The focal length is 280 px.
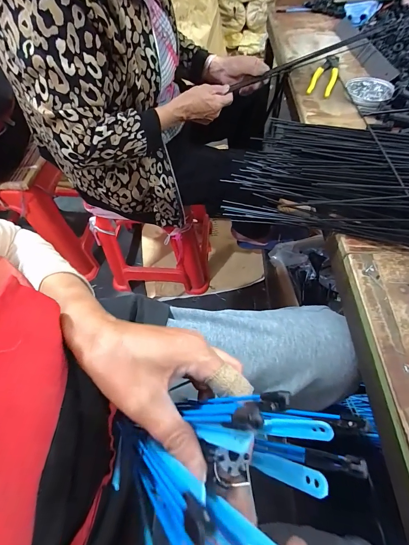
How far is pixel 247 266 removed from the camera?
1.20 meters

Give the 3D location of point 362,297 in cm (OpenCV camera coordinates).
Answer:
(17.6, 2.5, 31.4)

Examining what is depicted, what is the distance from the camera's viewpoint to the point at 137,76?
1.619 feet

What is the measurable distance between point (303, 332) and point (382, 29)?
0.74 meters

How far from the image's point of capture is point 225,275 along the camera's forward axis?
48.25 inches

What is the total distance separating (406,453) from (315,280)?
71.2cm

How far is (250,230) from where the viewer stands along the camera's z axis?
0.92 m

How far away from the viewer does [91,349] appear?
213 millimetres

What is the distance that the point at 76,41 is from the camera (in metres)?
0.40

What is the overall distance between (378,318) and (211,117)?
50.2cm

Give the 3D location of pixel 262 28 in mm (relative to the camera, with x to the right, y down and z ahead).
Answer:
(385, -1626, 1687)

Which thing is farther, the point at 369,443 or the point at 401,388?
the point at 369,443

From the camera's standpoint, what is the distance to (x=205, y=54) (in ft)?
2.14

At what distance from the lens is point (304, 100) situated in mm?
511

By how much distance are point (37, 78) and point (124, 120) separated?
0.14 metres

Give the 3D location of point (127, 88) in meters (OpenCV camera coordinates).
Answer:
(-0.150, -0.361, 0.513)

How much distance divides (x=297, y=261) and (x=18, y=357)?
2.856ft

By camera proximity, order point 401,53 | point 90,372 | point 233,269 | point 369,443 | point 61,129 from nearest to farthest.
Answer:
1. point 90,372
2. point 61,129
3. point 401,53
4. point 369,443
5. point 233,269

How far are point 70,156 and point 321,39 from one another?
2.218 ft

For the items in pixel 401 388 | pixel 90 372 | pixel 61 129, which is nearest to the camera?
pixel 90 372

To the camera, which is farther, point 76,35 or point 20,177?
point 20,177

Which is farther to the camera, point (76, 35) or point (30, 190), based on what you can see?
point (30, 190)

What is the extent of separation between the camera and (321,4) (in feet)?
2.36
